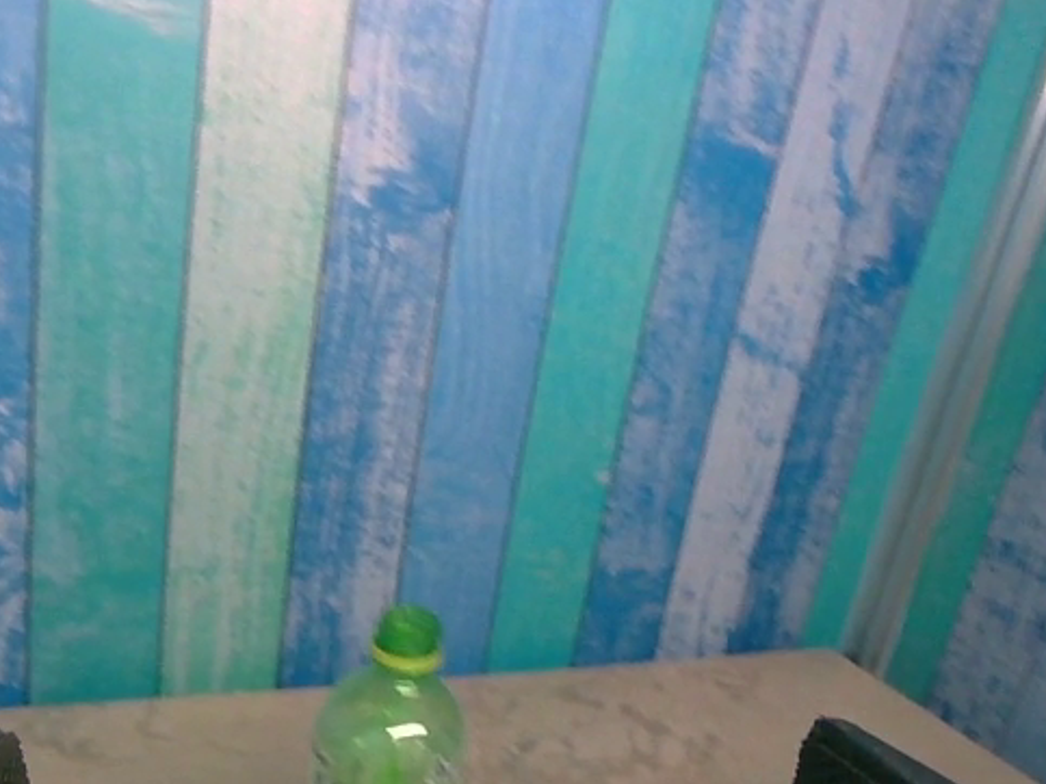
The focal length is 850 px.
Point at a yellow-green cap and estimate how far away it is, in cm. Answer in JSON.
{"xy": [410, 629], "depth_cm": 34.8}
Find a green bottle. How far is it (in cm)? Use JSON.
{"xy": [390, 730], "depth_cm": 34.1}
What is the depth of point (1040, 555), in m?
0.776
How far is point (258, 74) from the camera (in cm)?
55.3
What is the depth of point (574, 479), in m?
0.741
